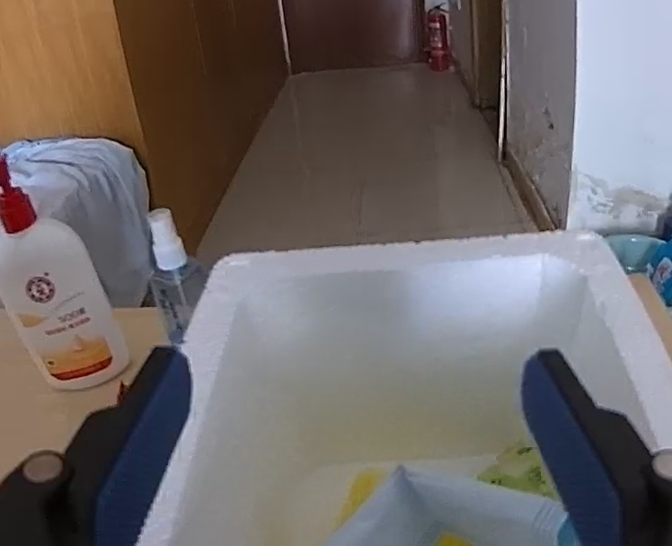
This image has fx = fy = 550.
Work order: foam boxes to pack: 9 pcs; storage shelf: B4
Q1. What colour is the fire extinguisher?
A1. The fire extinguisher is red.

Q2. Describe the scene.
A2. A white foam box with a few packets in it sits in front of the camera, between two dark gripper fingers with blue pads. A pump bottle and a clear spray bottle stand to its left. Behind it, a tiled hallway runs between a wooden panel and a worn white wall to a dark door.

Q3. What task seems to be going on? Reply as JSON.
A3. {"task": "picking up or placing packets in a foam box", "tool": "two-fingered gripper"}

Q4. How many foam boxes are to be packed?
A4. The work order lists 9 pcs to pack.

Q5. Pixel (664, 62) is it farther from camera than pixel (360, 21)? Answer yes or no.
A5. no

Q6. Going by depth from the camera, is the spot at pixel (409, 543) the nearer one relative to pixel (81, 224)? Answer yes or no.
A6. yes

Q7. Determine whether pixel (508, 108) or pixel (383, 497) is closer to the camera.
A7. pixel (383, 497)

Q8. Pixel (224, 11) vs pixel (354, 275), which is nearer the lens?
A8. pixel (354, 275)

